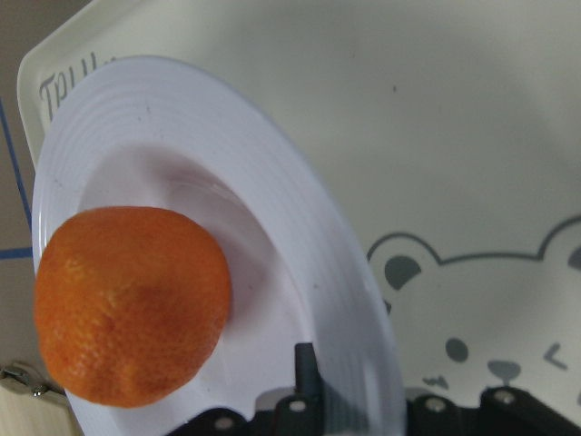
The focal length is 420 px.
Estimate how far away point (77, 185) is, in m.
0.191
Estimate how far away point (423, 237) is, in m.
0.170
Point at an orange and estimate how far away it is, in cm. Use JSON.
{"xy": [132, 288], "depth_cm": 12.9}
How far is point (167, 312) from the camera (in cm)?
13.4
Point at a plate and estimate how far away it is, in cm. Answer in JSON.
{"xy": [152, 132], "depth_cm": 15.0}
